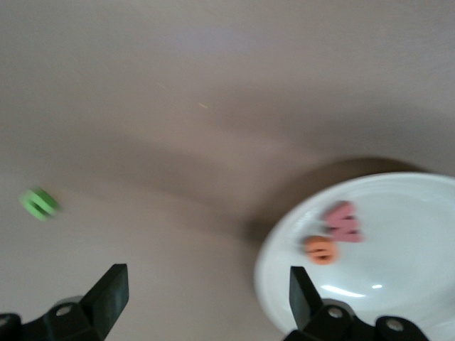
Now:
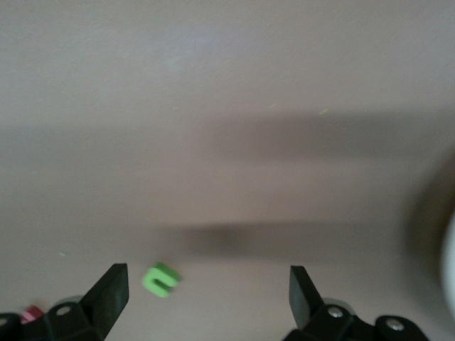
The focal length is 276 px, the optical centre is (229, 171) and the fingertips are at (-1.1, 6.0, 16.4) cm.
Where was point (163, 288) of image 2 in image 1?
[43, 214]
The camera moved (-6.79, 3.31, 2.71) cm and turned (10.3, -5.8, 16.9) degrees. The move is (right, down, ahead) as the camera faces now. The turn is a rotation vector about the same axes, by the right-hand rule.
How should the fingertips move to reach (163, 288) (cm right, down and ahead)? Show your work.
Same point in image 1: (43, 214)
Lens distortion: small
Without the rotation = (43, 214) rotated by (-10.3, 5.8, -16.9) degrees = (98, 312)
Disparity in x = 98 - 163 = -65 px
Pixels from centre = 98 - 229 = -131 px
Depth = (focal length * move right - pixels from centre * move ahead) / disparity = (276 * (-6.79) - (-131) * 2.71) / (-65) = (-1874.04 - (-355.01)) / (-65) = -1519.03 / (-65) = 23.4 cm
Right of the camera = (x - centre x) * depth / focal length = (163 - 229) * 23.4 / 276 = -5.6 cm
Down from the camera = (y - centre y) * depth / focal length = (288 - 171) * 23.4 / 276 = 9.9 cm
Offset = (right, down, depth) - fingertips = (-5.6, 9.9, 23.4) - (-1.1, 6.0, 16.4) = (-4.5, 3.9, 7.0) cm
Between the fingers? no
